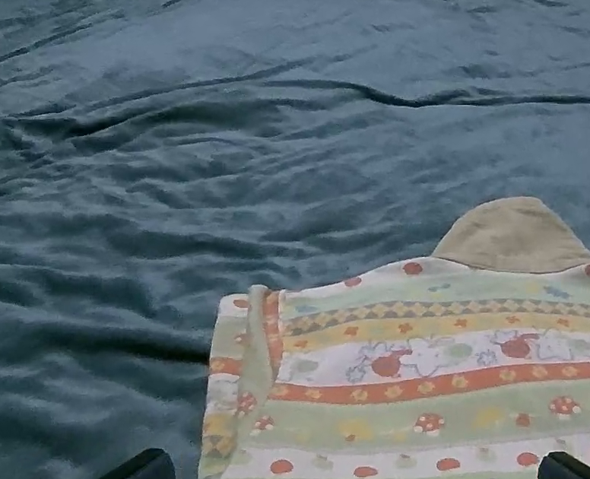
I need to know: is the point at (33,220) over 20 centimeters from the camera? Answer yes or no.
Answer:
yes
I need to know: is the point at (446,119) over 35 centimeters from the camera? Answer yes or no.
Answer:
yes
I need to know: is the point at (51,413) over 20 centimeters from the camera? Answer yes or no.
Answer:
yes
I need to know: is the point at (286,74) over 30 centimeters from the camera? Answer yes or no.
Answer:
yes
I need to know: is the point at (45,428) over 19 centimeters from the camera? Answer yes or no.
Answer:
yes
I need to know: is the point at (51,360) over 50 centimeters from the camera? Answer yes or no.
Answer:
no
